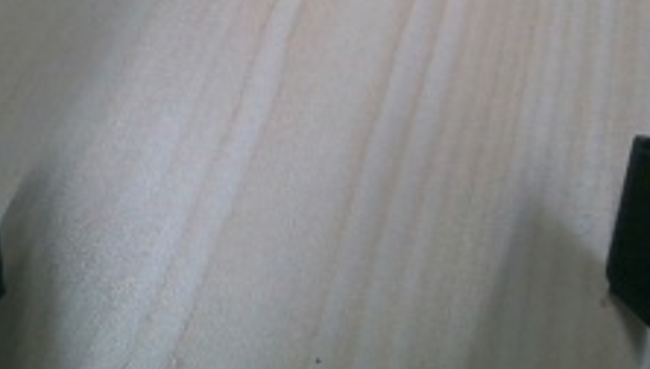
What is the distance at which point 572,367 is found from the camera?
0.332 ft

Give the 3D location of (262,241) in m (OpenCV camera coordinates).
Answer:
(-0.010, 0.009, 0.101)

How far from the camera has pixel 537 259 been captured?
0.107m

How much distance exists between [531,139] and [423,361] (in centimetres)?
4.3

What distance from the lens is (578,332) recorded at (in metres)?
0.103

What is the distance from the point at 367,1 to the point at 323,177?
3.8cm

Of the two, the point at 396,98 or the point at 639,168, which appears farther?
the point at 396,98

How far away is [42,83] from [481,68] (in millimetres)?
79

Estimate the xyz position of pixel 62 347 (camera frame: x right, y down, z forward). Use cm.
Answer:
(-3.8, 2.4, 9.1)

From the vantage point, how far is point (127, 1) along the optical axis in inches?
4.50

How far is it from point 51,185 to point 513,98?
3.21 inches

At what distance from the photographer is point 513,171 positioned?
0.112 metres

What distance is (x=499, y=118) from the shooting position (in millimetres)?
115

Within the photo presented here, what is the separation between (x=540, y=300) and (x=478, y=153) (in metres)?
0.025

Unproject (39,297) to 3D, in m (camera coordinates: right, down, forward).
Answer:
(-0.043, 0.017, 0.093)

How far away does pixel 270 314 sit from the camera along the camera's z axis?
9.7cm

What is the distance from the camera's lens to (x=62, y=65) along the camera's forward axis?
0.353 feet

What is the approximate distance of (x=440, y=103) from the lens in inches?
4.53

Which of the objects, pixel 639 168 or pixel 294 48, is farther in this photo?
pixel 294 48

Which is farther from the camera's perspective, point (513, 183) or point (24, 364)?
point (513, 183)
